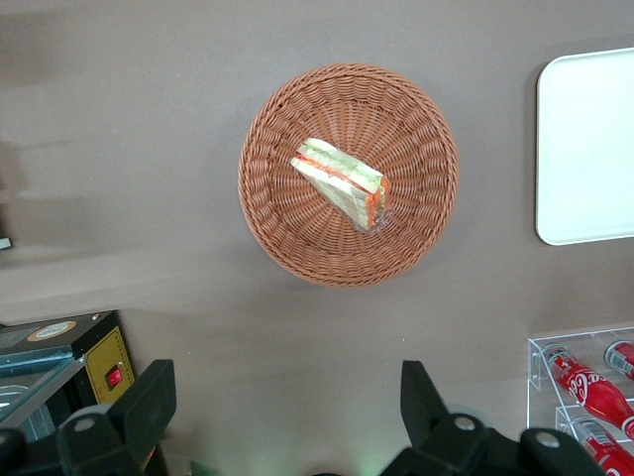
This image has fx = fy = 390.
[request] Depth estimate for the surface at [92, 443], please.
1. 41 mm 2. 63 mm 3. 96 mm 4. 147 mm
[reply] 3
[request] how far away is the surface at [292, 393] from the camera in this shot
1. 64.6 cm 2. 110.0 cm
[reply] 1
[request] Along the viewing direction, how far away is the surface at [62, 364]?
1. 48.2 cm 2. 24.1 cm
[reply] 1
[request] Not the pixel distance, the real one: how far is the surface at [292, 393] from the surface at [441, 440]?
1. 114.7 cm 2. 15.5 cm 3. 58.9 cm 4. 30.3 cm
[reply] 3
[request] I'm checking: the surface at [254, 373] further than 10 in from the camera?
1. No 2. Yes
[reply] 2
